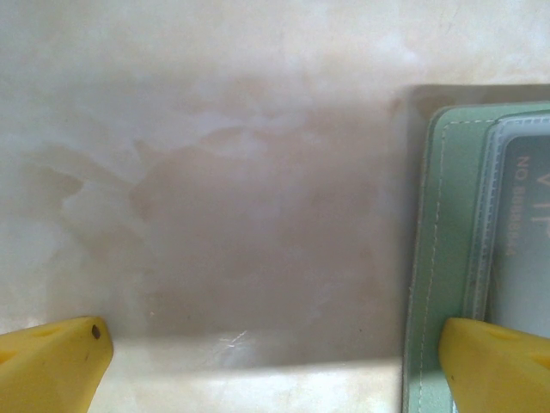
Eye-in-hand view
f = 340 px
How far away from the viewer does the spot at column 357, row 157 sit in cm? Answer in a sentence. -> The camera is separated from the spot at column 357, row 157 by 8.6cm.
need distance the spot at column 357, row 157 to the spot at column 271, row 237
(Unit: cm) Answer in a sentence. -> Taking depth into account, the spot at column 357, row 157 and the spot at column 271, row 237 are 3.0cm apart.
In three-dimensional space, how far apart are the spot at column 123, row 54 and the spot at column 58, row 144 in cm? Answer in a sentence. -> The vector from the spot at column 123, row 54 to the spot at column 58, row 144 has a length of 2.7cm.
